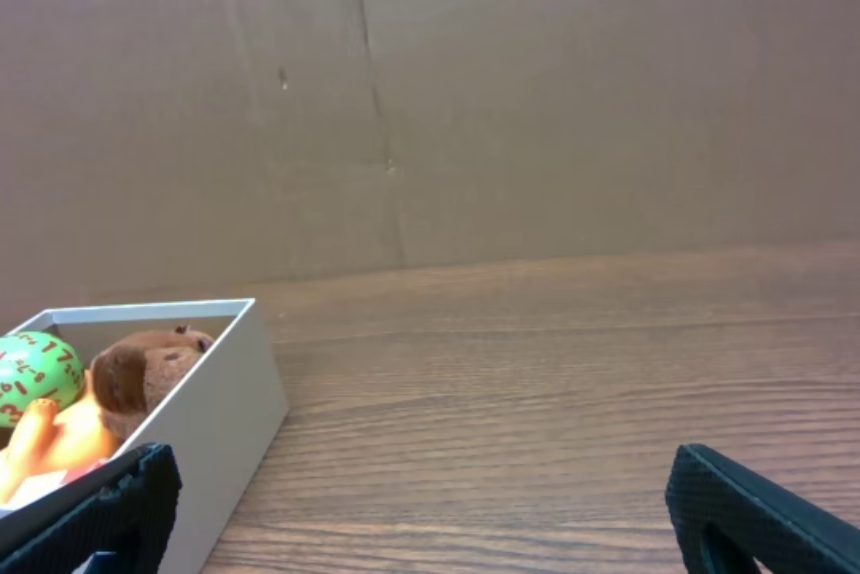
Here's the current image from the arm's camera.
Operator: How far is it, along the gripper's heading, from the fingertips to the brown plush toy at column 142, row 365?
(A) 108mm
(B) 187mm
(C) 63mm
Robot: B
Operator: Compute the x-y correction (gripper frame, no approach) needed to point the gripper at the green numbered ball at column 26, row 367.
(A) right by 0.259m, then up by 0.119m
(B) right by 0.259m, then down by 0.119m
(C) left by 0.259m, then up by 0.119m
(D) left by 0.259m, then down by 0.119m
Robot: D
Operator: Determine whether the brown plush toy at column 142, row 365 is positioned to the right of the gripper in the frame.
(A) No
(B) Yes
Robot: A
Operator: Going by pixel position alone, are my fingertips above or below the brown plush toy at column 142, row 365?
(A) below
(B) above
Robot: A
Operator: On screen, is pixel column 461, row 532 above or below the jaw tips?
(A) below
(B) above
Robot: A
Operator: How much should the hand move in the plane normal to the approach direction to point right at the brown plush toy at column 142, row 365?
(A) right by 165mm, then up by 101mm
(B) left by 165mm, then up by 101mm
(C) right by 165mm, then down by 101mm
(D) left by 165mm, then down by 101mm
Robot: D
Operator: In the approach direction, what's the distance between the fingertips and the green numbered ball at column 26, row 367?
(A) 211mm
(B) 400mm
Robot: A
